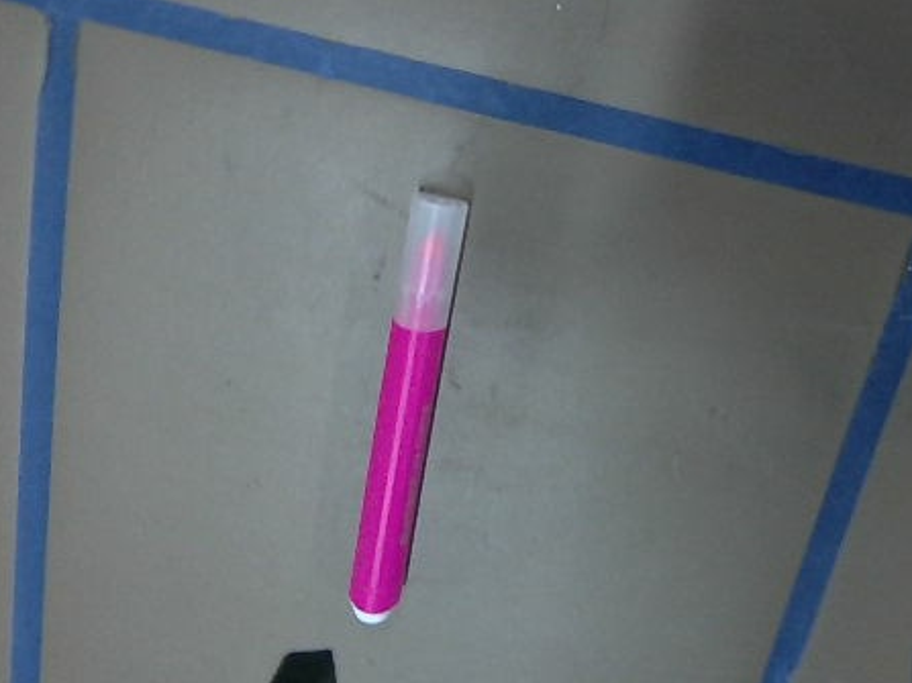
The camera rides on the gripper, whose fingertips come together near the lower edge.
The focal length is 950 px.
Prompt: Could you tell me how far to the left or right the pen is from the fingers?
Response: Left by 5.4 cm.

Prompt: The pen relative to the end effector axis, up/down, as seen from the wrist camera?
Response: Up by 1.4 cm.

